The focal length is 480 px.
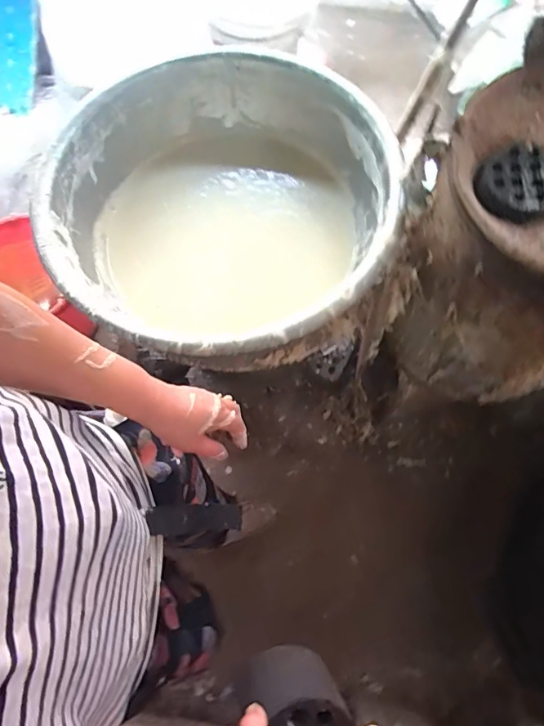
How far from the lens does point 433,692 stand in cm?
112.5

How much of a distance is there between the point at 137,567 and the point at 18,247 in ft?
2.905

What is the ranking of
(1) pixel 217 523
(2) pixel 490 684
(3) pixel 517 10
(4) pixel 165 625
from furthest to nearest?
(3) pixel 517 10
(2) pixel 490 684
(4) pixel 165 625
(1) pixel 217 523

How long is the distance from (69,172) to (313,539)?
1.018 meters

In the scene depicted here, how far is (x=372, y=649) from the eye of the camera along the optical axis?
115.6cm

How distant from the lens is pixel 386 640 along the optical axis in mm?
1159

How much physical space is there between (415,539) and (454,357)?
2.018ft

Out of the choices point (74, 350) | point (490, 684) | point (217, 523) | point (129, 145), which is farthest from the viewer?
point (490, 684)

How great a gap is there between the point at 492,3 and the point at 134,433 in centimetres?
208.4

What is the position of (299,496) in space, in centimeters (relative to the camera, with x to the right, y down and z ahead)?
(7.5, 36.4, 130.7)

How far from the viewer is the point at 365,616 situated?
118.7 centimetres

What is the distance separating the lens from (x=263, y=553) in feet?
4.143

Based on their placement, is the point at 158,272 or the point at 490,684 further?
the point at 490,684

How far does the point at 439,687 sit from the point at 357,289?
1008 millimetres

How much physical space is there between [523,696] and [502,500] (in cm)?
42.5

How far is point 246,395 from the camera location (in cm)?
133.6

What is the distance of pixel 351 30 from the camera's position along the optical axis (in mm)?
1944

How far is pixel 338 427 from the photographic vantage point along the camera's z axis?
4.422 ft

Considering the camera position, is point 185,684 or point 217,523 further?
point 185,684

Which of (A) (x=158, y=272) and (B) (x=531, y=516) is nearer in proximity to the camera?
(A) (x=158, y=272)

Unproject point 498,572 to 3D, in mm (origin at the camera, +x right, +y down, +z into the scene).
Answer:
(541, 500, 1145)

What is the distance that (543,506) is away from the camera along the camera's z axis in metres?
1.150

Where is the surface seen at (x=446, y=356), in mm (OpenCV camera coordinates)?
(305, -12, 839)
